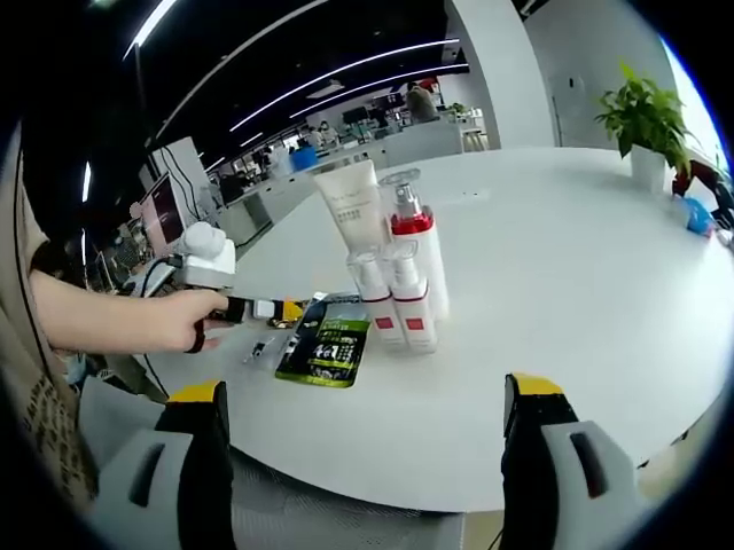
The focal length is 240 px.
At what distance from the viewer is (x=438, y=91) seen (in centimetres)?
406.1

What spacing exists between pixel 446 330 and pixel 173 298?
0.30 m

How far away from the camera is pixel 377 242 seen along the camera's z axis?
9.33 inches

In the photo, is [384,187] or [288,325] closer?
[384,187]

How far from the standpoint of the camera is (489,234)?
376 millimetres

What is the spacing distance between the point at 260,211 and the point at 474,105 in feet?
15.71

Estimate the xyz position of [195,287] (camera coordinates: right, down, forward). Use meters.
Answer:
(-0.194, 0.015, 0.227)

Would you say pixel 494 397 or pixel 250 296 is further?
pixel 250 296

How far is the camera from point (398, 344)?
0.24 metres

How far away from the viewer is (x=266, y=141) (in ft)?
15.43

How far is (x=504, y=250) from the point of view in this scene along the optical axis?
1.078 feet

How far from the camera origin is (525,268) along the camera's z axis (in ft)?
0.92

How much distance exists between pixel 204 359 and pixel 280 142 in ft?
18.78

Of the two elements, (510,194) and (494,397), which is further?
(510,194)

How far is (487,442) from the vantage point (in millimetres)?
141

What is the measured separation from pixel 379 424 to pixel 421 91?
4120mm

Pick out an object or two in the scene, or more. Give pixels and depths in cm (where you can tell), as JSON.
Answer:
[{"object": "sachet", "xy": [327, 346], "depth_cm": 28.8}, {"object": "potted plant", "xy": [642, 115]}, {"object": "white tube", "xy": [350, 204], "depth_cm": 22.2}, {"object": "white round table", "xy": [574, 264]}, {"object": "red-and-white pump bottle", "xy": [415, 246], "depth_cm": 18.5}]

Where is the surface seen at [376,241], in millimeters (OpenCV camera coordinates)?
(11, -32, 237)
